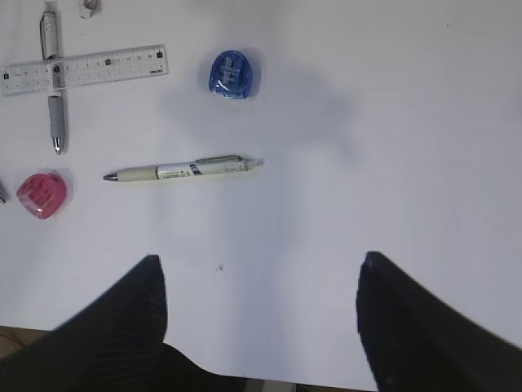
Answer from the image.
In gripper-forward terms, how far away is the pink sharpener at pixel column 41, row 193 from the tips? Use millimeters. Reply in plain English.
In the pointing direction, the distance still to close between the jaws and the pink sharpener at pixel column 41, row 193 is 245 mm.
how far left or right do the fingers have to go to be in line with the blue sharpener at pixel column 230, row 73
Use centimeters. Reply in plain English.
The TCP must translate sideways to align with the blue sharpener at pixel column 230, row 73, by 2.0 cm to the left.
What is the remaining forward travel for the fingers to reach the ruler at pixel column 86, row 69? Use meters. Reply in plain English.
Only counting the approach direction, the ruler at pixel column 86, row 69 is forward of the fingertip plane by 0.305 m.
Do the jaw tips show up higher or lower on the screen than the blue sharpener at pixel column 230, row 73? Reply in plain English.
In the image, the jaw tips appear lower than the blue sharpener at pixel column 230, row 73.
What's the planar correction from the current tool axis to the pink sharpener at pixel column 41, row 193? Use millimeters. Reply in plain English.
Aligning the claw with the pink sharpener at pixel column 41, row 193 in the tool frame takes 199 mm to the left and 94 mm down.
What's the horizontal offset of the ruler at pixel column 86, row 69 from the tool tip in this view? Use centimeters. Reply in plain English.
I need to move sideways to line up with the ruler at pixel column 86, row 69, and the move is 16.1 cm to the left.
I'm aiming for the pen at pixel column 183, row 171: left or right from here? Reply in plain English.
In the photo, the pen at pixel column 183, row 171 is found to the left of the gripper.
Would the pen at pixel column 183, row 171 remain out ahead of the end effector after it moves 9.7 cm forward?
Yes
